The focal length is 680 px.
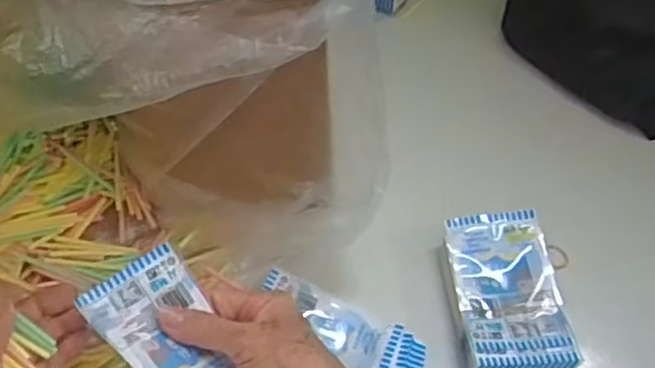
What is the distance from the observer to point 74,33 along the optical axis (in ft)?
1.016

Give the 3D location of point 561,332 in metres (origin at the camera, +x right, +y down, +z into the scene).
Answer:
(0.155, 0.099, 0.464)

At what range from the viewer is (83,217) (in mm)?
514

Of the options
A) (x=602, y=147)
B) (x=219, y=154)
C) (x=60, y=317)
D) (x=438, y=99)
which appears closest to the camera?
(x=60, y=317)

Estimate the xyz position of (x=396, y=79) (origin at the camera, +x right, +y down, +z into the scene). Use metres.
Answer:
(0.077, -0.117, 0.768)

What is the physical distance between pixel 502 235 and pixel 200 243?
0.754ft

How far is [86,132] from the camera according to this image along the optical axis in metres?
0.522

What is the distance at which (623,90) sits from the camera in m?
0.584

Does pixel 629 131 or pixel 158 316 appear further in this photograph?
pixel 629 131

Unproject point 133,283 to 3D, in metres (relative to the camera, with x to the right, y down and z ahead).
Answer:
(-0.118, 0.060, 0.403)

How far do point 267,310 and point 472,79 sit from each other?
15.79 inches

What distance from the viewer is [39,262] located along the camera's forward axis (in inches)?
19.40

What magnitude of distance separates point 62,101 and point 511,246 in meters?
0.329

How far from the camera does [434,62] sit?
739mm

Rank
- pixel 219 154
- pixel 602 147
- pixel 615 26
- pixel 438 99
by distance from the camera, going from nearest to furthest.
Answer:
1. pixel 219 154
2. pixel 615 26
3. pixel 602 147
4. pixel 438 99

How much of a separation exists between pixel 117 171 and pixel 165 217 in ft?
0.172

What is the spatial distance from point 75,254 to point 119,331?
145mm

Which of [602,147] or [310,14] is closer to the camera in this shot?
[310,14]

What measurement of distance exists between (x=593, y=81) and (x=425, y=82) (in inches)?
7.59

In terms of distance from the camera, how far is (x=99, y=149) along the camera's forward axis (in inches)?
20.57

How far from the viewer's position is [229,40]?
1.116 ft

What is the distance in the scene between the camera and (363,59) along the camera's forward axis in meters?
0.762
